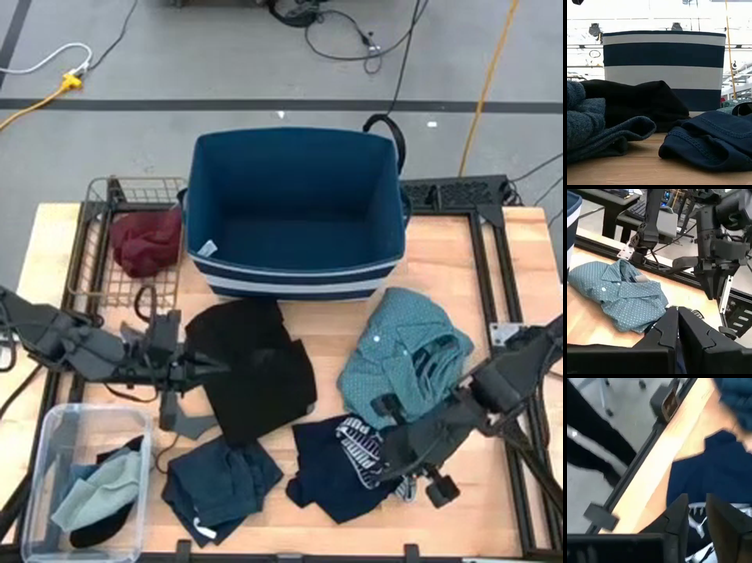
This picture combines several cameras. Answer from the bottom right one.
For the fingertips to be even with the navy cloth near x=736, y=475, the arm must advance 13 cm.
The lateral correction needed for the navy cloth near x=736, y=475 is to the right.
